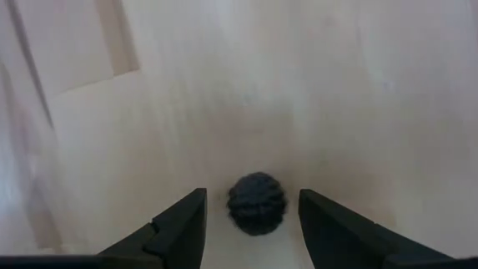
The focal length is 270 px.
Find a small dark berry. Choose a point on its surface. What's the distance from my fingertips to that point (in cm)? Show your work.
Where the fingertips would meet: pixel (253, 200), depth ≈ 11.0 cm
Small dark berry: pixel (255, 203), depth ≈ 10.2 cm
Ahead = object depth − fingertip depth = 10.2 − 11.0 = -0.8 cm
Right of the fingertips ≈ 0.0 cm
Down from the fingertips ≈ 0.0 cm
Total distance = √(ahead² + right² + down²) = √((-0.8)² + 0.0² + 0.0²) = 0.8 cm
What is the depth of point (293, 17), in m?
0.109
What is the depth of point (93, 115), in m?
0.114
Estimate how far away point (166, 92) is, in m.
0.112
